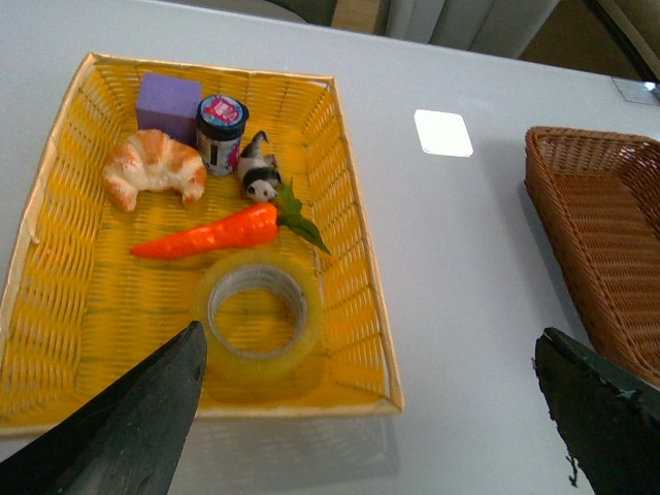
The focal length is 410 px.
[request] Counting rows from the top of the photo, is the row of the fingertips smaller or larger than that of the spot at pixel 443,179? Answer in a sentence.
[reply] The row number is larger for the fingertips.
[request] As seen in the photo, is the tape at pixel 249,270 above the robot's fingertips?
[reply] Yes.
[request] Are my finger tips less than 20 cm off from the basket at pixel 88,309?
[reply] No.
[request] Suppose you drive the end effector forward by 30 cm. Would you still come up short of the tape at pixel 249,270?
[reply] No.
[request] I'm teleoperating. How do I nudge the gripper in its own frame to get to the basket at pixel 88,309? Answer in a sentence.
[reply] The gripper should go 21.5 cm left, 14.7 cm down and 20.1 cm forward.
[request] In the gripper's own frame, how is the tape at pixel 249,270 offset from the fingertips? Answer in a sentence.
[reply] Move the gripper 7.9 cm left, 12.5 cm down and 22.9 cm forward.
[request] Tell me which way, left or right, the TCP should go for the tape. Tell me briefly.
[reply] It's left for the tape.
